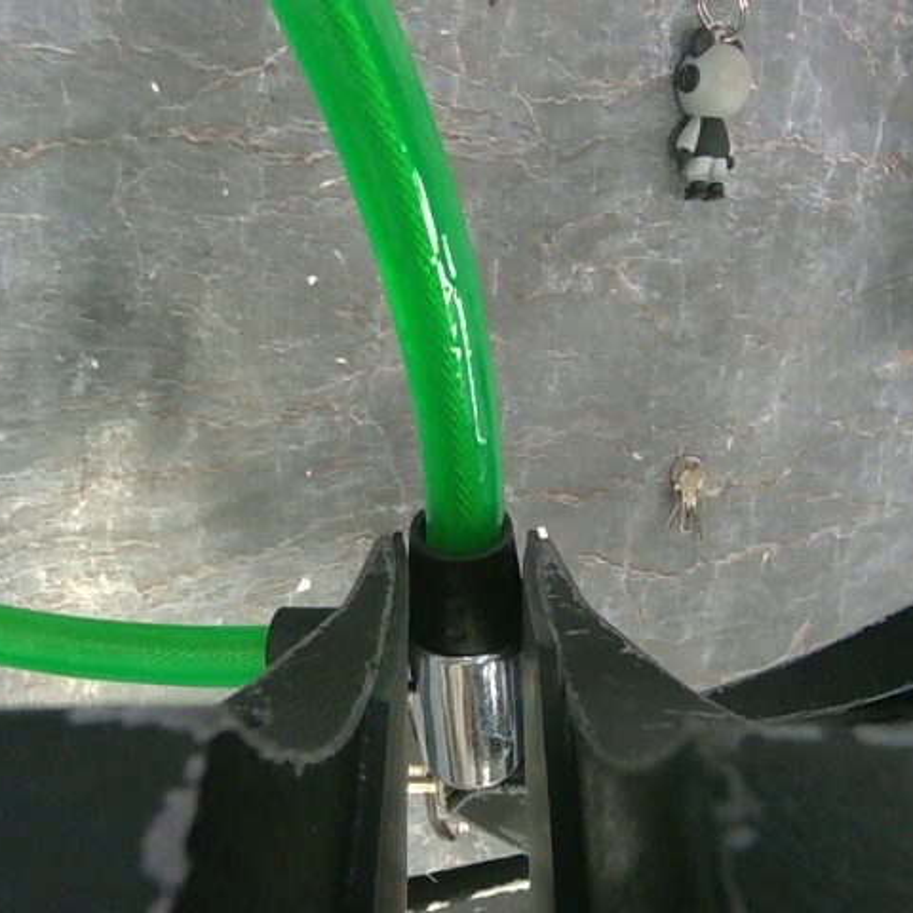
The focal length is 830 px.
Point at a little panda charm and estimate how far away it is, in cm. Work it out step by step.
Position in the image: (716, 71)
Endpoints: (676, 95), (737, 109)
Span in pixels = sqrt((737 - 676)**2 + (109 - 95)**2) = 63 px
Actual span ~ 2.3 cm
Depth = focal length * actual span / span in pixels = 830 * 2.3 / 63 = 30.3 cm
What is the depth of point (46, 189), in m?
0.194
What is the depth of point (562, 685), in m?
0.084
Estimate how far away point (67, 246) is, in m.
0.200
